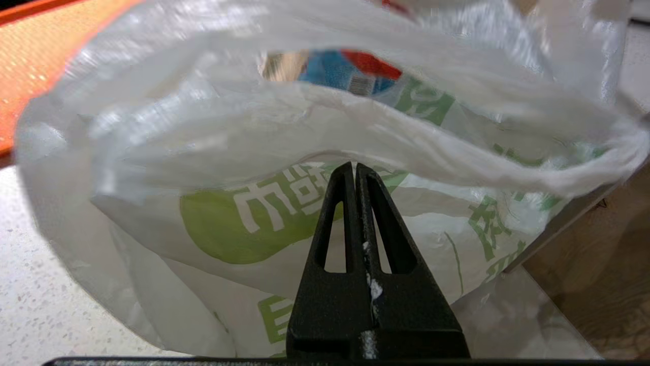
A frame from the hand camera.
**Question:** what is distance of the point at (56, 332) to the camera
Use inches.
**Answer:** Approximately 10.8 in.

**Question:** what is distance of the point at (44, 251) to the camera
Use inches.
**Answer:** Approximately 12.6 in.

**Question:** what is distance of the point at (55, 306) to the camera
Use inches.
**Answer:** Approximately 11.3 in.

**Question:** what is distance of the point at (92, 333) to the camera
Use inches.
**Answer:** Approximately 10.6 in.

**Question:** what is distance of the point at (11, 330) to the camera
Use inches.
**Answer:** Approximately 11.0 in.

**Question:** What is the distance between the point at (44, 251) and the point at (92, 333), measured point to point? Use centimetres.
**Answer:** Around 11.2 cm.

